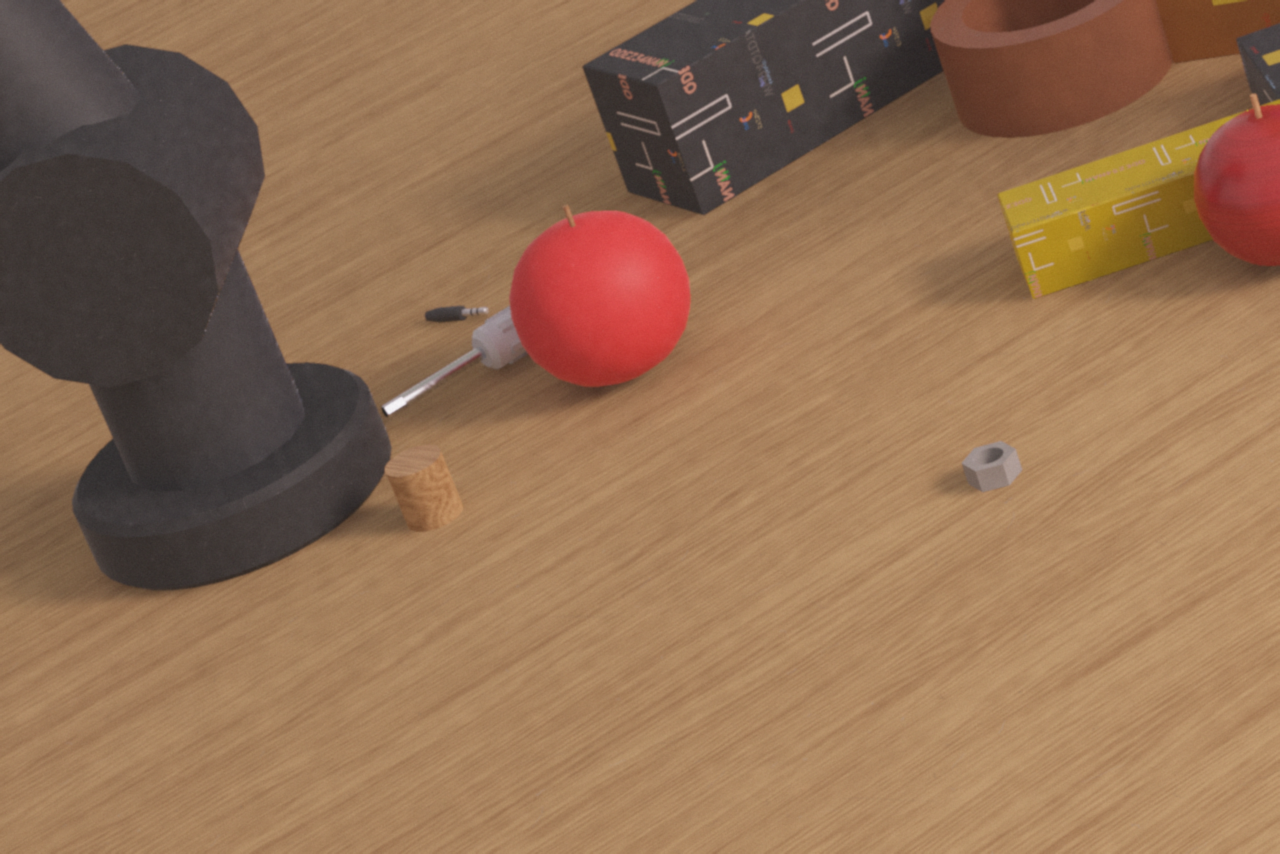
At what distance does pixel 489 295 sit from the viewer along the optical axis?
1.77 m

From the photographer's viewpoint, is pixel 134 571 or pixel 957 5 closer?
pixel 134 571

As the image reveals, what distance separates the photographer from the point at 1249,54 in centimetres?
165.4

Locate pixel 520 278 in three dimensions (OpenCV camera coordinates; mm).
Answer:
(-53, -66, 1615)

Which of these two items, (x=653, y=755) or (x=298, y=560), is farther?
(x=298, y=560)

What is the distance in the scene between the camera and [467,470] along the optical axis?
1.61 metres

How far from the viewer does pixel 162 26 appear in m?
2.32

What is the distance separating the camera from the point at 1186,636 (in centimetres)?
130.2

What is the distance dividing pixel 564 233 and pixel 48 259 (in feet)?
0.75

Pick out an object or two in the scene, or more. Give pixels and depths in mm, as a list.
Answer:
- box [752,88]: 1769 mm

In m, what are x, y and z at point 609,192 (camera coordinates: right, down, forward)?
(-0.015, -0.118, 1.836)

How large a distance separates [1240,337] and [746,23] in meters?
0.38

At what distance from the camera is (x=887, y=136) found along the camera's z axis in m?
1.78

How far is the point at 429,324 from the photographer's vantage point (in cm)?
176.6

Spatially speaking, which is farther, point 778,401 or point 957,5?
point 957,5

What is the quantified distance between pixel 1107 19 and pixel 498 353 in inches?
12.78

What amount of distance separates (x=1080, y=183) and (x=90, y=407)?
0.53 m

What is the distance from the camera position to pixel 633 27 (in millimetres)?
2032
